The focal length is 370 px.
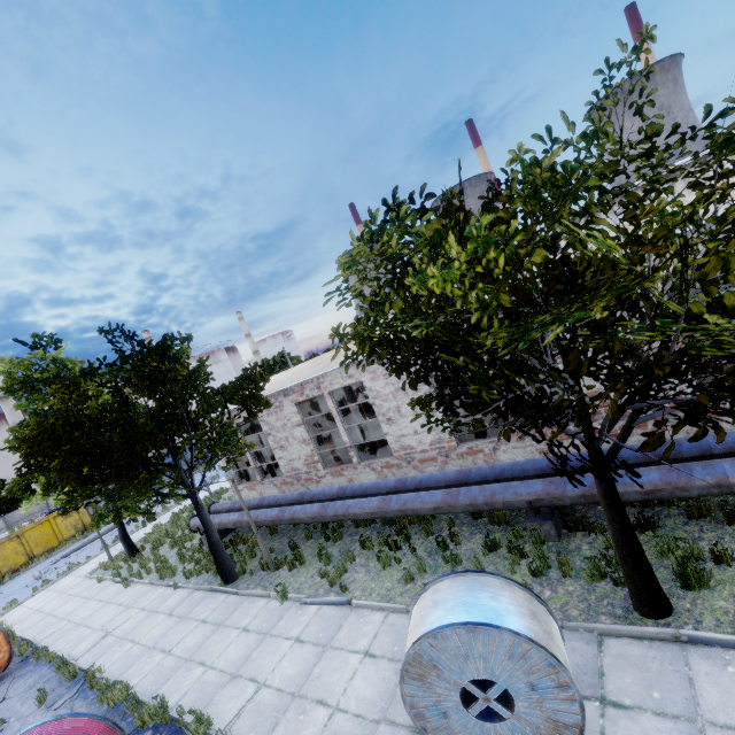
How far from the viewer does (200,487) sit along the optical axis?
35.1 ft

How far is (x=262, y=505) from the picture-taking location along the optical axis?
14.6m

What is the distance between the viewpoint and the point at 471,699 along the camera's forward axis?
462 cm

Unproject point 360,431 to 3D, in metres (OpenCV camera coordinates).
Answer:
(-0.32, 2.72, 15.70)

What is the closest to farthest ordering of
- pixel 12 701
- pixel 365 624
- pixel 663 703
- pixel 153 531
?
pixel 663 703 < pixel 365 624 < pixel 12 701 < pixel 153 531

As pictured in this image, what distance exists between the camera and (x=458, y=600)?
15.2ft

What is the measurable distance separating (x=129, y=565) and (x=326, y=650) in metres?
13.8

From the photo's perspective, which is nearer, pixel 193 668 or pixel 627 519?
pixel 627 519

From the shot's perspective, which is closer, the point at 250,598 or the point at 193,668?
the point at 193,668

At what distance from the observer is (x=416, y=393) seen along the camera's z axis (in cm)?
1240

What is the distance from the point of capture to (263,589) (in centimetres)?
1072

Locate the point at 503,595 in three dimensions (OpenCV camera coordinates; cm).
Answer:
(172, 288, 464)

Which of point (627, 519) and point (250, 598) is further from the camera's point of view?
point (250, 598)

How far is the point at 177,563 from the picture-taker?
15422 millimetres

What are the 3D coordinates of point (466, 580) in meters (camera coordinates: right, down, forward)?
(1.33, 2.84, 4.90)

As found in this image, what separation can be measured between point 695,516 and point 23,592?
30562mm

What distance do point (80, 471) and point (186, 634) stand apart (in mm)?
5577

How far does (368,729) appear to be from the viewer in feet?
18.6

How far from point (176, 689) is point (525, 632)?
8384 mm

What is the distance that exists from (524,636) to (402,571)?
5.34m

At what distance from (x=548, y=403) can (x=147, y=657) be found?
12.2 metres

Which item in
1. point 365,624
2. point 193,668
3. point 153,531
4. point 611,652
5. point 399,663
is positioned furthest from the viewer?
point 153,531

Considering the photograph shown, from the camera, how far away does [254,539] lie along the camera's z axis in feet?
45.2
